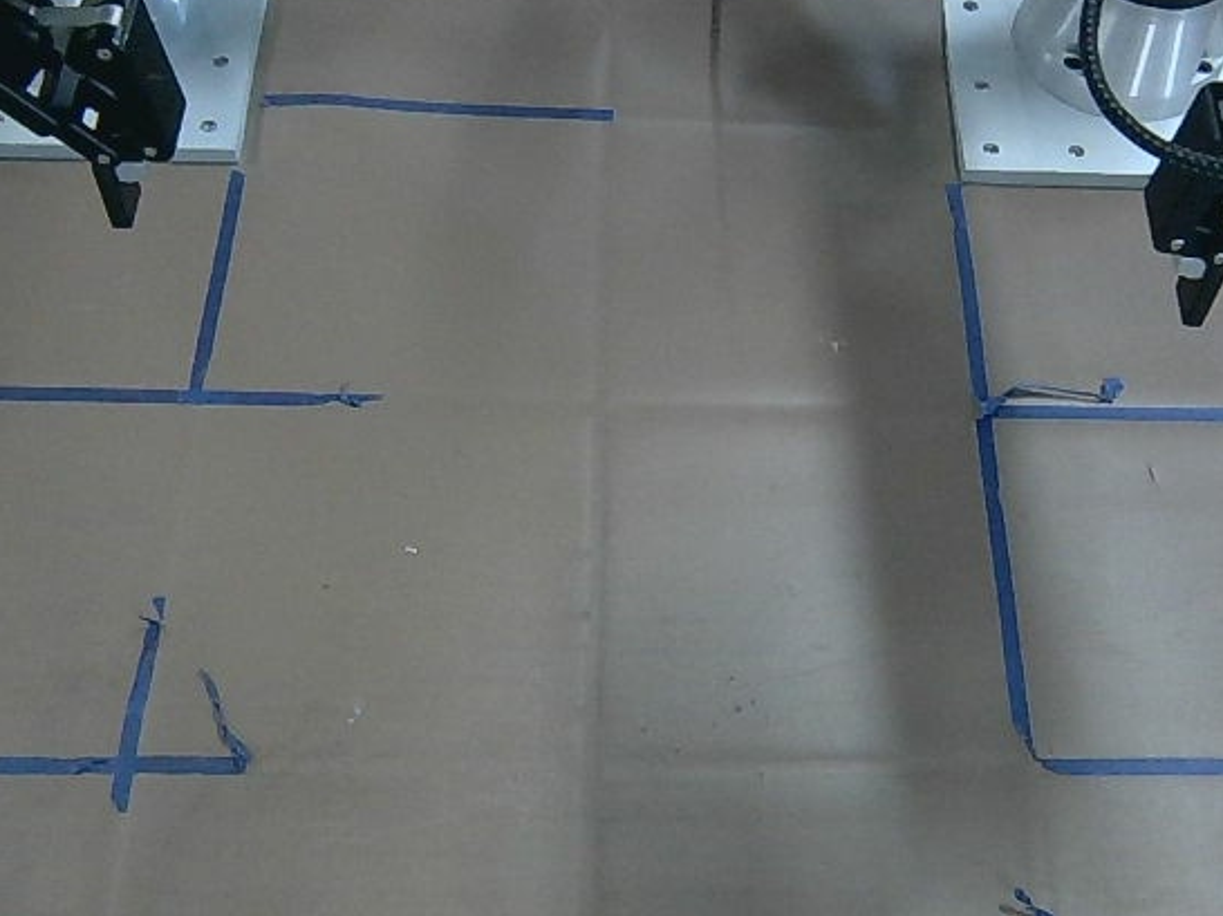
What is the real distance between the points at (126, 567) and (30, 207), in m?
0.29
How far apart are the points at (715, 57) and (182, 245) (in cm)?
39.4
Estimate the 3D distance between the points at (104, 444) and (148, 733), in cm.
19.5
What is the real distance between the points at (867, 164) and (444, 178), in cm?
29.1
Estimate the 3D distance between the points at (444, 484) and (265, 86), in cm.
35.4
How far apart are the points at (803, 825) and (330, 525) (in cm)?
33.2
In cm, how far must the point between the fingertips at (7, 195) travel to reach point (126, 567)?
33.0
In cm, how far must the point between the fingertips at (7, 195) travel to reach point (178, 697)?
33.4
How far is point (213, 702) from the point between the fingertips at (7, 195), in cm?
33.6
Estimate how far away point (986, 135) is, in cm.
108.3
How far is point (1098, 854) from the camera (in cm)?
84.0
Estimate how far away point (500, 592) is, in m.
0.90
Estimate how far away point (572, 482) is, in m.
0.94
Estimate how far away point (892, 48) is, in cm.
113.1
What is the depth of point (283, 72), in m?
1.10
